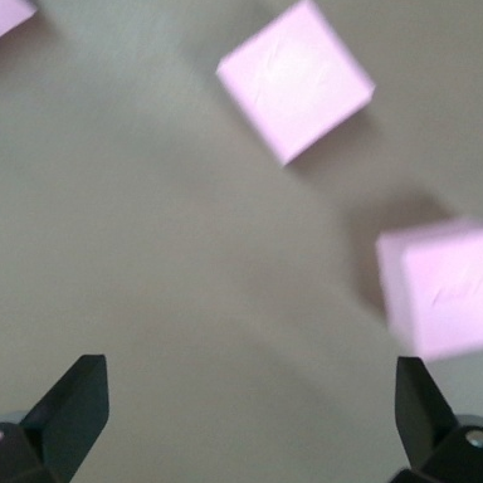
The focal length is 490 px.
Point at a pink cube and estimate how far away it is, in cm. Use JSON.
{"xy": [449, 284], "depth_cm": 27.0}
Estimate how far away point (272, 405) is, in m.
0.33
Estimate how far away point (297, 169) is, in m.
0.32
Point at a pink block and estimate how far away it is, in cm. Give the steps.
Pixel: (293, 79)
Edges: (247, 116), (344, 44)
Span in the image = sqrt((344 - 247)**2 + (116 - 44)**2) = 121 px
Real span ~ 6.3 cm
Distance from the camera = focal length * real span / span in the image = 490 * 6.3 / 121 = 25.5 cm
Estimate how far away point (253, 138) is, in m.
0.32
